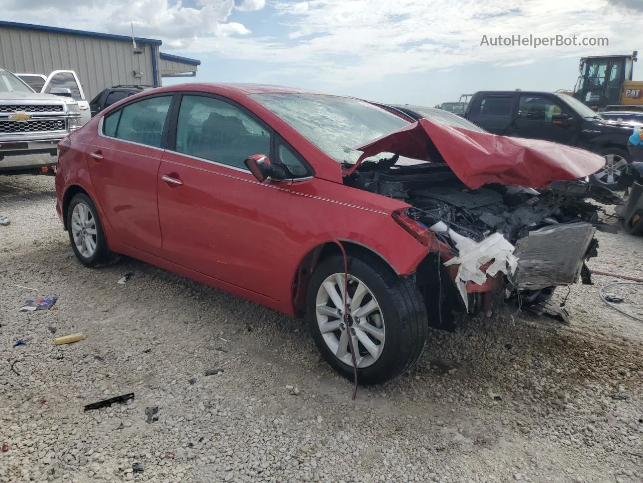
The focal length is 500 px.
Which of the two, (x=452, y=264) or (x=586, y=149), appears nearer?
(x=452, y=264)

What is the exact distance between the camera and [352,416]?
8.76 ft

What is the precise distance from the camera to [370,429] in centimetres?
256

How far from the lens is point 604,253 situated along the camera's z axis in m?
5.68

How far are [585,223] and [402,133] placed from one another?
1167mm

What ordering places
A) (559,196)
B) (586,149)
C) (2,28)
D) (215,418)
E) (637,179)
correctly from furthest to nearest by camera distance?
(2,28) > (586,149) > (637,179) > (559,196) > (215,418)

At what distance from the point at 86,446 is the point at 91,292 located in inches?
81.3

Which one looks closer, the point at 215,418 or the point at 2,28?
the point at 215,418

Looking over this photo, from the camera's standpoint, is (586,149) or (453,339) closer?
(453,339)

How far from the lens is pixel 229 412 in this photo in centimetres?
268

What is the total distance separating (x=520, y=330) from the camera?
3619 millimetres

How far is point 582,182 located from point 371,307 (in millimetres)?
1467

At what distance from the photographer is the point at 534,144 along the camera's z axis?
3.14m

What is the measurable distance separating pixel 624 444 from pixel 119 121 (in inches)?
164

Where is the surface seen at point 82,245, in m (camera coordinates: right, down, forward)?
(-2.25, 0.04, 4.72)

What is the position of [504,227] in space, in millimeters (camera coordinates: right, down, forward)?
(1072, -81, 2949)

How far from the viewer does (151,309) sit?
3920mm

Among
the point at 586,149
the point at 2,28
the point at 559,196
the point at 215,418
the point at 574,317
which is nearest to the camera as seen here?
the point at 215,418

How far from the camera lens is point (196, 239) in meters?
3.51

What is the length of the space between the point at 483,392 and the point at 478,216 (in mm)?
1032

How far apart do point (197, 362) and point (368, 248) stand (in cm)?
135

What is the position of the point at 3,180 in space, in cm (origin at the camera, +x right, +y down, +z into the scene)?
(-615, -118, 973)

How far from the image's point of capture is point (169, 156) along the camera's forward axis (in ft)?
12.1
